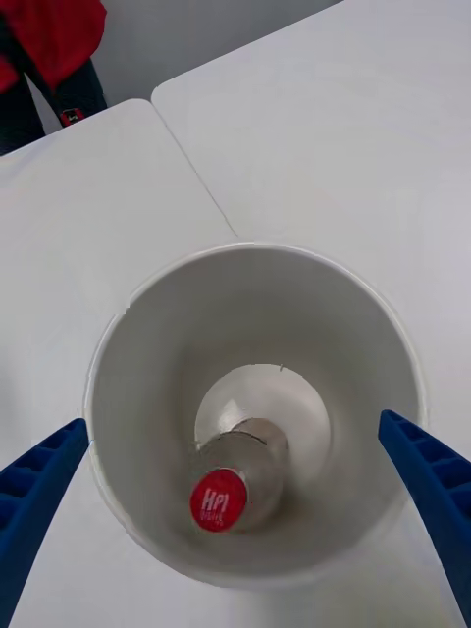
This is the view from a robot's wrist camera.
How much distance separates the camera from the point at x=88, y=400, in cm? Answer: 23.3 centimeters
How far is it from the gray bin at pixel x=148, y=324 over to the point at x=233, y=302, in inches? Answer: 3.0 inches
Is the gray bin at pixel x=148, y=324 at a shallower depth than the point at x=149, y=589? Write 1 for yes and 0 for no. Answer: 1
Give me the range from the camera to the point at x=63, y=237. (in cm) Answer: 57.8 centimeters
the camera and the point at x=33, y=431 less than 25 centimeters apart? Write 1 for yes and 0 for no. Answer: 0
